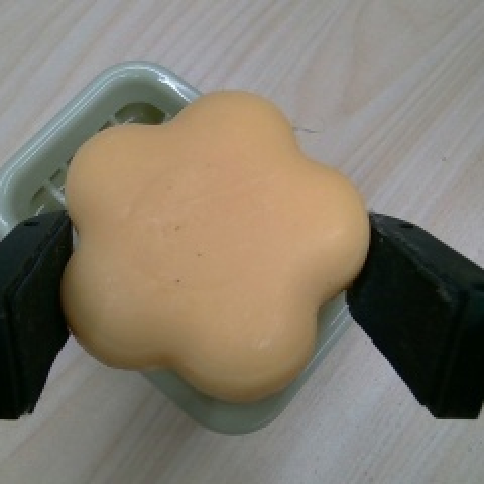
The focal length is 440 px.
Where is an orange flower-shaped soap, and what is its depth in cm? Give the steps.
Location: (222, 226)
Edges: (68, 194), (347, 282)
Span in the image = sqrt((347 - 68)^2 + (282 - 194)^2) = 293 px
Physical span: about 5.6 cm
Distance from the camera = focal length * physical span / span in the image = 440 * 5.6 / 293 = 8.4 cm
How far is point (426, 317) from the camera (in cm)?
7.6
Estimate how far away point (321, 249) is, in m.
0.079
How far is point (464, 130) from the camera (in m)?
0.190
